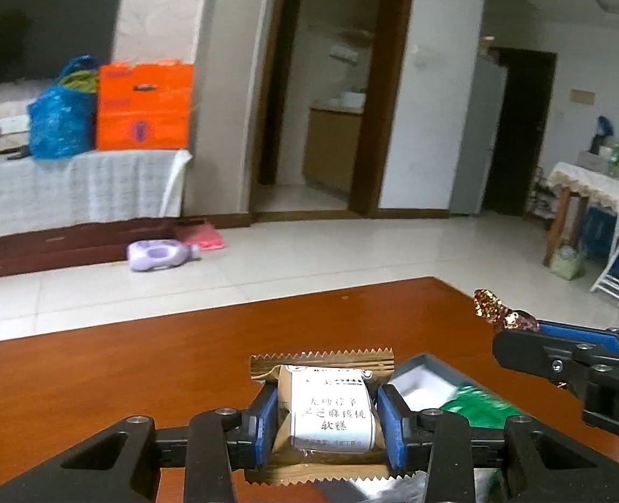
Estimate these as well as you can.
Where in the image can you see a grey tray? Not visible? Then just say 'N/A'.
(422, 368)
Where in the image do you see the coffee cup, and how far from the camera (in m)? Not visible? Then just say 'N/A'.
N/A
What's the z-distance of the wooden table at (53, 387) from the camera in m? Not visible? Then just say 'N/A'.
about 0.31 meters
Give a pixel on a green wrapper, and its distance along the optical axis in m. Not visible? Then just say 'N/A'.
(475, 405), 0.26 meters
Give the pixel coordinates of the gold-edged cake packet. Not visible? Then just say 'N/A'.
(331, 413)
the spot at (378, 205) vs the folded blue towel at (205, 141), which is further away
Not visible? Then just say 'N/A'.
N/A
